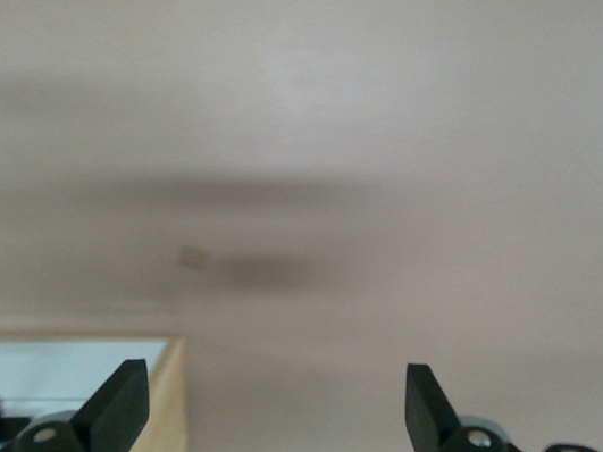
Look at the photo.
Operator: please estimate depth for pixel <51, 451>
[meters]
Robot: around 0.102 meters
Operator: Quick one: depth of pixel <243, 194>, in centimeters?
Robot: around 44.6 centimeters
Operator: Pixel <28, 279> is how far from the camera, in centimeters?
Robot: around 46.0 centimeters
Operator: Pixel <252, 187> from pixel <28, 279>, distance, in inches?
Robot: around 9.9 inches
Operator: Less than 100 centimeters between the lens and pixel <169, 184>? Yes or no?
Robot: yes
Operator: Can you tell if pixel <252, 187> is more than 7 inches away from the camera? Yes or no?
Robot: yes
